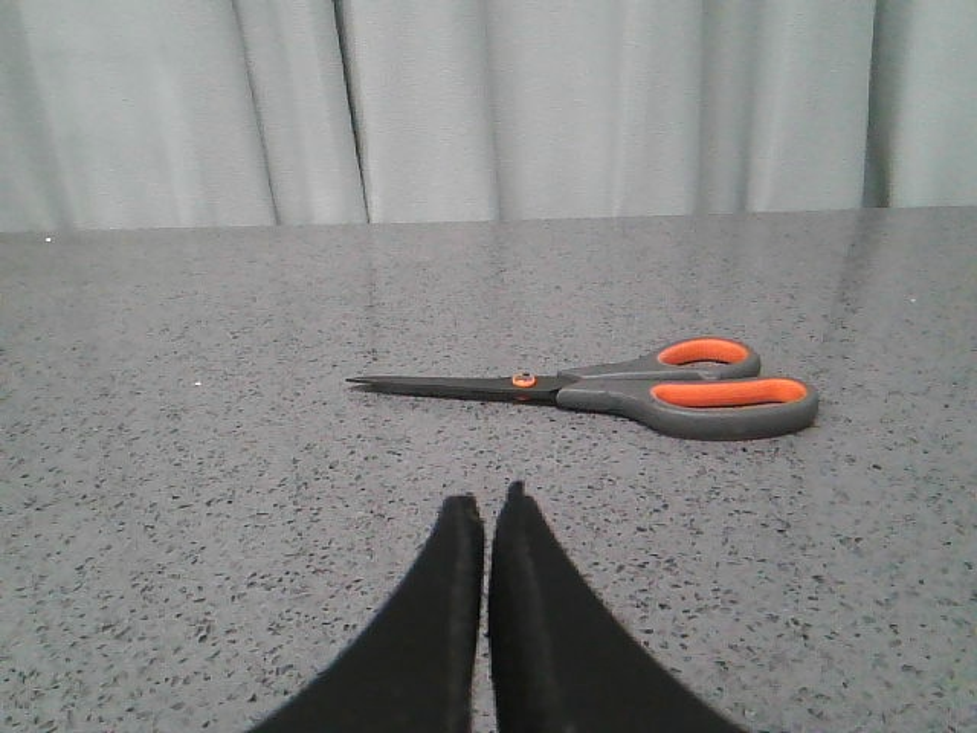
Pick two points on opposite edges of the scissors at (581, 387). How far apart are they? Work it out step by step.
Real size ≈ 19.4 cm
Edge pixels: (367, 387), (812, 387)
Size in the image = 812 - 367 = 445 px
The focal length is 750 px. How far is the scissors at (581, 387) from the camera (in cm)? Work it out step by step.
Depth = focal length * real size / size in the image = 750 * 19.4 / 445 = 32.7 cm
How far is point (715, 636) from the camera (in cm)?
20.9
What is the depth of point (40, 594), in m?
0.230
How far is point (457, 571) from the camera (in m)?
0.088
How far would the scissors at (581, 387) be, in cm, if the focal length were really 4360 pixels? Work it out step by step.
Depth = focal length * real size / size in the image = 4360 * 19.4 / 445 = 190.1 cm
